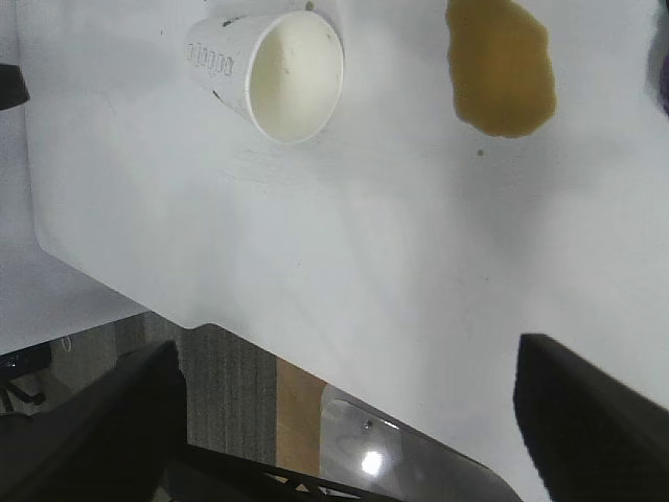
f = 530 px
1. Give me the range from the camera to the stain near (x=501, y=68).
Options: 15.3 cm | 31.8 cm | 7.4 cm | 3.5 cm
31.8 cm
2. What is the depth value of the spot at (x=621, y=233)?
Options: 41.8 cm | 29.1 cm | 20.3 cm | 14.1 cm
29.1 cm
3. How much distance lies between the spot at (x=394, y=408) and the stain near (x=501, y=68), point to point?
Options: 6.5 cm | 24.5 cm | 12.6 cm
24.5 cm
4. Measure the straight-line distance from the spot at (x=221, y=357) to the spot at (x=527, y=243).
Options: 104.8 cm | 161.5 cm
161.5 cm
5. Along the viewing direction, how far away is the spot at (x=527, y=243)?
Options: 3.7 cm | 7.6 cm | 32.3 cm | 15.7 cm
32.3 cm
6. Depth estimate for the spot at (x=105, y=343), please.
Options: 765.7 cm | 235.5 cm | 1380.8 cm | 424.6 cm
235.5 cm
